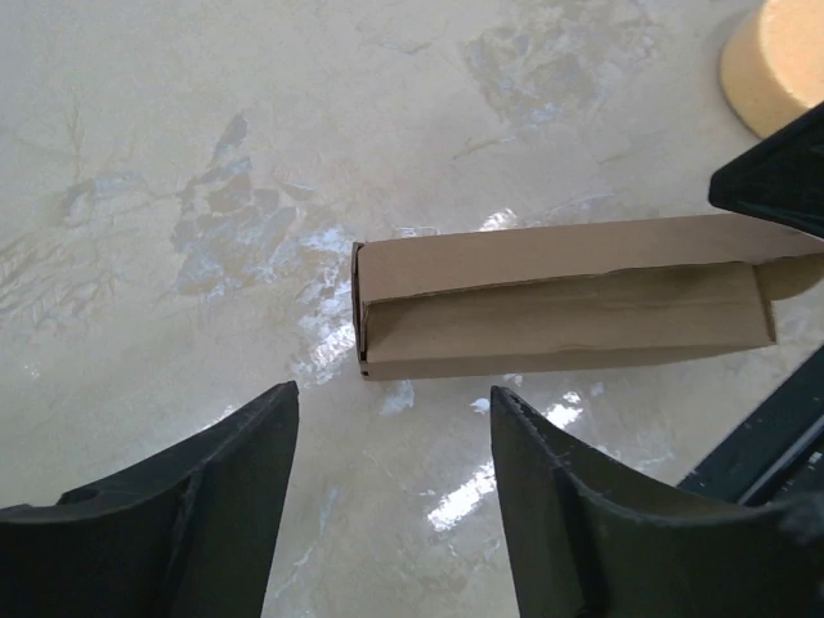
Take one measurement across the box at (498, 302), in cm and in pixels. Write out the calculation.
Physical span ≈ 17.3 cm
Edge pixels: (353, 313), (757, 284)
Span in the image = sqrt((757 - 353)^2 + (313 - 284)^2) = 405 px
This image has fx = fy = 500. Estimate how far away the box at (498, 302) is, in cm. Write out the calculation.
Depth = focal length * physical span / span in the image = 500 * 17.3 / 405 = 21.4 cm
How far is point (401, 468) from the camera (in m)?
0.279
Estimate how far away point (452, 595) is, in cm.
26.8
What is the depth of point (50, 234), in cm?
28.6
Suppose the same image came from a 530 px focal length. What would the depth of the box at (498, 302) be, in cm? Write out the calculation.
Depth = focal length * physical span / span in the image = 530 * 17.3 / 405 = 22.6 cm
